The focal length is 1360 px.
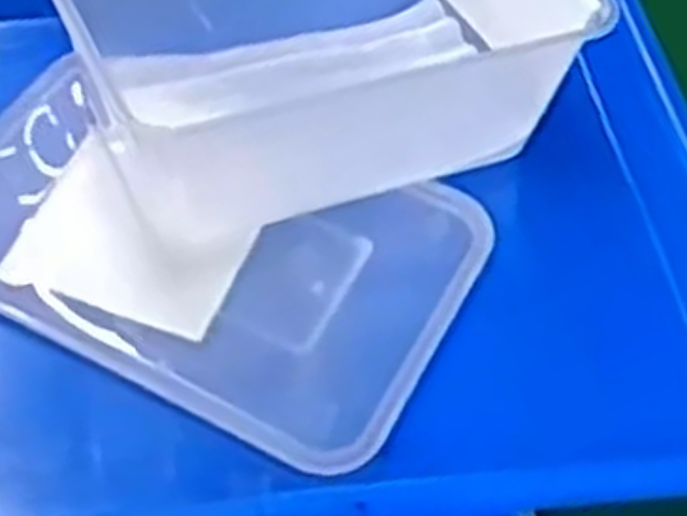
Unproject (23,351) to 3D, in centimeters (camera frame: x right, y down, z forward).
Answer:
(-9.8, 2.9, 41.7)

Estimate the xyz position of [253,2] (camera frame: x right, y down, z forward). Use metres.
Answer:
(-0.033, -0.092, 0.488)

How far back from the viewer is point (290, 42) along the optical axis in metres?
0.50

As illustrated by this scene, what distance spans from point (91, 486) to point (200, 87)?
151mm

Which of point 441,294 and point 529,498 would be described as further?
point 441,294

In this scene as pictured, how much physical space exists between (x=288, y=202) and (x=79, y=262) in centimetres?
7.0

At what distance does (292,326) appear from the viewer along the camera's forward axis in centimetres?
42.2

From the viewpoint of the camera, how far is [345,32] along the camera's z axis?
0.51 metres

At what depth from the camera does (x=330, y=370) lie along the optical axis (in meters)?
0.41

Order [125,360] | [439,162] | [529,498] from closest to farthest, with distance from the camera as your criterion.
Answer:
[529,498] < [125,360] < [439,162]

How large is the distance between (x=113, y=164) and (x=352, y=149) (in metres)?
0.08

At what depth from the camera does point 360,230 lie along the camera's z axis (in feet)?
1.46

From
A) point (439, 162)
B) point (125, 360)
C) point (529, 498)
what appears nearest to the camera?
point (529, 498)

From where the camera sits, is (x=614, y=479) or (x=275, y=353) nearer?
(x=614, y=479)

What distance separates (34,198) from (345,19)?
0.14m

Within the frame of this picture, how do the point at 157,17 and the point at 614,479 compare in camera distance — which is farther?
the point at 157,17

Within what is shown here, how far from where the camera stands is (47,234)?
44.2 cm

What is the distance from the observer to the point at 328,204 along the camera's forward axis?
0.45 metres

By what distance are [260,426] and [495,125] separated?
13.3cm

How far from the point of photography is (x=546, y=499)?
14.60 inches

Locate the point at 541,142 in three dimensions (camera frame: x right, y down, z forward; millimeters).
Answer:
(69, -40, 476)

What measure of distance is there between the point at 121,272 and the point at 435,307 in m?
0.10

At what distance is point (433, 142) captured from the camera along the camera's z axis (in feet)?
1.50
